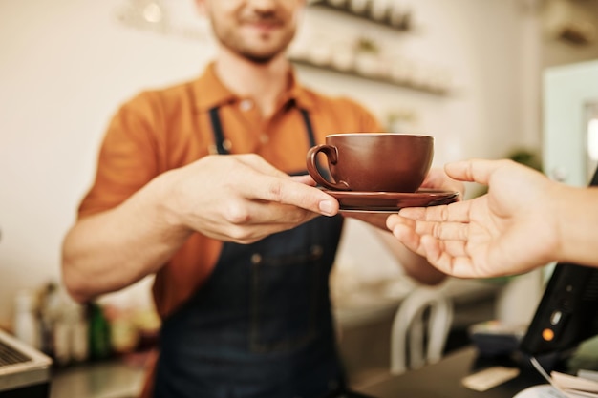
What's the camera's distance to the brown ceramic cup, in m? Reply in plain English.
0.932 m, roughly.

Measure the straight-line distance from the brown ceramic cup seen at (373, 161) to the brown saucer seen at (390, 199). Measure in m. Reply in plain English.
Straight line: 0.063 m.

